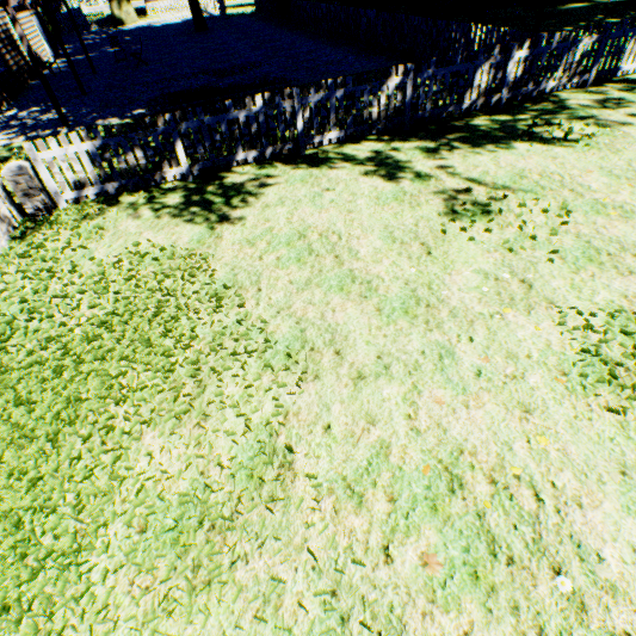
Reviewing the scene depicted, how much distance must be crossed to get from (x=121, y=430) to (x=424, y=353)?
3.13 meters

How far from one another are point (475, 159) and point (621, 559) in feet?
21.7

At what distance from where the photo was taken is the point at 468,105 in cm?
888

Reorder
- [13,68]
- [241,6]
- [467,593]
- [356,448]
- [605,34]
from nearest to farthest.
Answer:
[467,593], [356,448], [605,34], [13,68], [241,6]

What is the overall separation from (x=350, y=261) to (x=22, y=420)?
167 inches

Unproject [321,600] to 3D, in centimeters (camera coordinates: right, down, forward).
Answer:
(2, 191, 267)

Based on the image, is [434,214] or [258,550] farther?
[434,214]

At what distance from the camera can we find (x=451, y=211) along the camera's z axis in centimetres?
604

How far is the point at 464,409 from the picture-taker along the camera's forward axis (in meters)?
3.60

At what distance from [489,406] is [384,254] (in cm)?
255

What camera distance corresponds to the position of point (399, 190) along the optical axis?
6.70 m

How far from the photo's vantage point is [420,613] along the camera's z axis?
259 centimetres

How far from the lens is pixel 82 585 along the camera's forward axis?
2812mm

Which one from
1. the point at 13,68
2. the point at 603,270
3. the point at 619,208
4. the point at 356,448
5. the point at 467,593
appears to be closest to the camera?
the point at 467,593

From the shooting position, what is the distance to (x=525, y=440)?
336 cm

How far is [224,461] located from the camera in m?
3.41

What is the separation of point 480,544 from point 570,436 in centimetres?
127

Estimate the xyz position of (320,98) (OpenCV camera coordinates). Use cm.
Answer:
(4, -449, 764)

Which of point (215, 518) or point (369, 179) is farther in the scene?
point (369, 179)

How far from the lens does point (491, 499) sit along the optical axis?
3.05 m

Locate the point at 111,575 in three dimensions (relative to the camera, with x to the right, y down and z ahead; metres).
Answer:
(-1.54, 1.91, 2.84)

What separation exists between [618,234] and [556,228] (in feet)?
2.38

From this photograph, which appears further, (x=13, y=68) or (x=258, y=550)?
(x=13, y=68)
